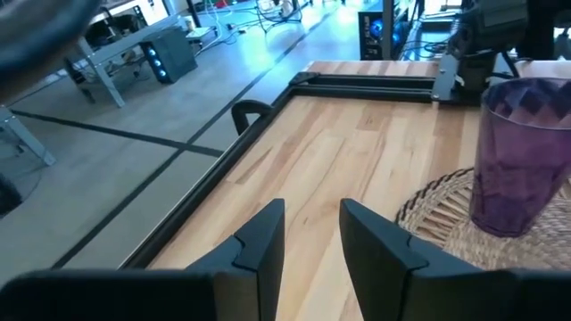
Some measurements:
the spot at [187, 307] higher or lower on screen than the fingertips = lower
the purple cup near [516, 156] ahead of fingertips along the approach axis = 15.2 centimetres
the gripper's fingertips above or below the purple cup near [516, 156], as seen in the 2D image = below
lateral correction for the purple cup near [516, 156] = right
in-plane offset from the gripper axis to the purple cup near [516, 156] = 19.8 centimetres right, 2.8 centimetres down
